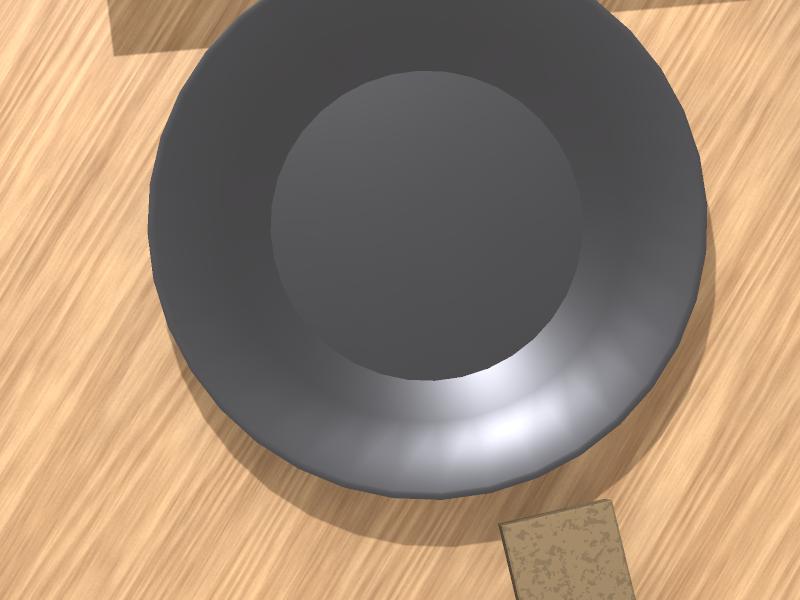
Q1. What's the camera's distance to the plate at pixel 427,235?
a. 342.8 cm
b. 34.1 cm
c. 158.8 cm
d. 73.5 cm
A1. d. 73.5 cm

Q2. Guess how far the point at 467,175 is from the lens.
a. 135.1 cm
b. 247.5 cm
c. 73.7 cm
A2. c. 73.7 cm

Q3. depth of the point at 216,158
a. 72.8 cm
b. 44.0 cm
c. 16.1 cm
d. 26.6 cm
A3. a. 72.8 cm

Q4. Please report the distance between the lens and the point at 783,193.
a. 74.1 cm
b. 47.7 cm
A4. a. 74.1 cm

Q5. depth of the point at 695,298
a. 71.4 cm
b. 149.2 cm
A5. a. 71.4 cm

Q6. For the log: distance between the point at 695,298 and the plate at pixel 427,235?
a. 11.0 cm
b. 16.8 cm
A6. a. 11.0 cm

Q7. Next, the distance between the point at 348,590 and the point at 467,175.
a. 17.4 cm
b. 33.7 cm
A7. a. 17.4 cm

